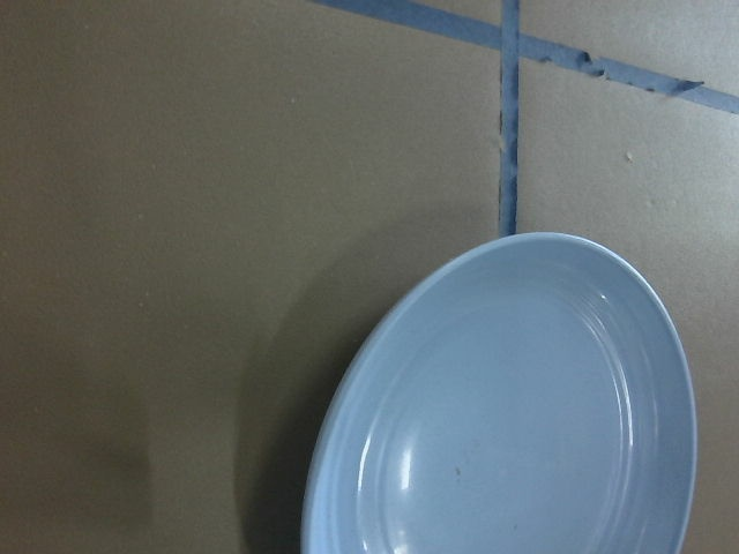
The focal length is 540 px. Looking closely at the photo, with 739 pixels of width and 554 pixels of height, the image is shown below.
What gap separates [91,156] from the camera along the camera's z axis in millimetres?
154

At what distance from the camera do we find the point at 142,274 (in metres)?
0.162

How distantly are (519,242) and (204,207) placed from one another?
0.111 metres

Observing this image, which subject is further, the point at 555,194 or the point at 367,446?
the point at 555,194

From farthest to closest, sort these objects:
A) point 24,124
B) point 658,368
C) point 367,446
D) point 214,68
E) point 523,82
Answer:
1. point 658,368
2. point 523,82
3. point 367,446
4. point 214,68
5. point 24,124

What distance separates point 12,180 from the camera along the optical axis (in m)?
0.145

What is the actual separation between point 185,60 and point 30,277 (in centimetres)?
7.9

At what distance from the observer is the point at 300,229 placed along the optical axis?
186mm

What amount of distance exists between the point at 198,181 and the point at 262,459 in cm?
9.4

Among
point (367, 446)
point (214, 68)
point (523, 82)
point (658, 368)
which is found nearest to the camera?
point (214, 68)

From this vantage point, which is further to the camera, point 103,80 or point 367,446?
point 367,446

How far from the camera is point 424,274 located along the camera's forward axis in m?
0.211

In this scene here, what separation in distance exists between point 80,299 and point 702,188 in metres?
0.312

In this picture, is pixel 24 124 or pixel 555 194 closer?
pixel 24 124

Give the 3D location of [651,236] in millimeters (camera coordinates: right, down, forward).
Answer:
(147, -23, 279)

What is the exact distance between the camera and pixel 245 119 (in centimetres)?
17.6

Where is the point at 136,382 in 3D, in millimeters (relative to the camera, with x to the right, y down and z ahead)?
(-70, 31, 162)

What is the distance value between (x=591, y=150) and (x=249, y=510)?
0.215 metres

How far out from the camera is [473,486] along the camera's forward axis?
0.220 meters

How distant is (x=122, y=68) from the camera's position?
0.518 feet

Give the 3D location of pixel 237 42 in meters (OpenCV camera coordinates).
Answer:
(-0.043, -0.077, 0.174)

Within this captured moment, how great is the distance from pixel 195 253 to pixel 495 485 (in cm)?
15.4

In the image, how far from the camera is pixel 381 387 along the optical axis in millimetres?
190
